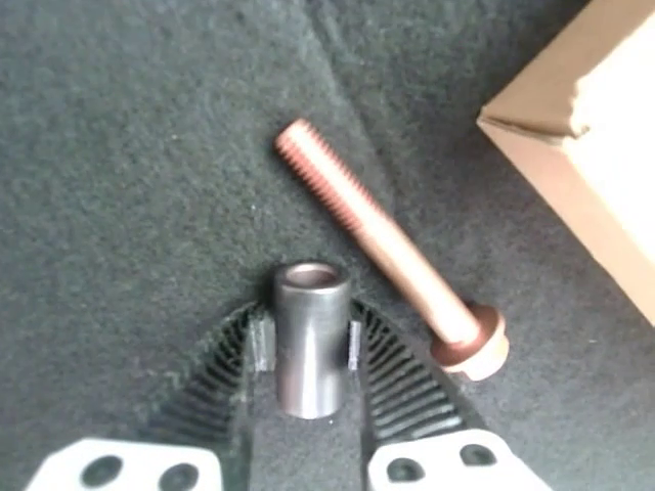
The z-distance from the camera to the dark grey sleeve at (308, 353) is 11.2 cm.
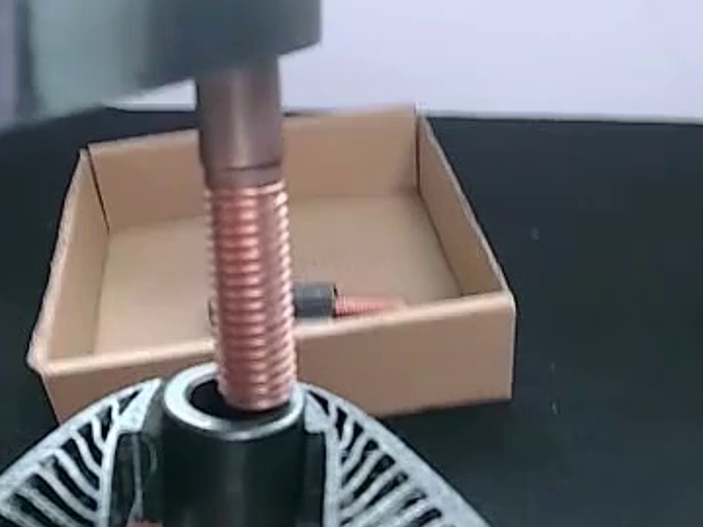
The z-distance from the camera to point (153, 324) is 34.9 cm.
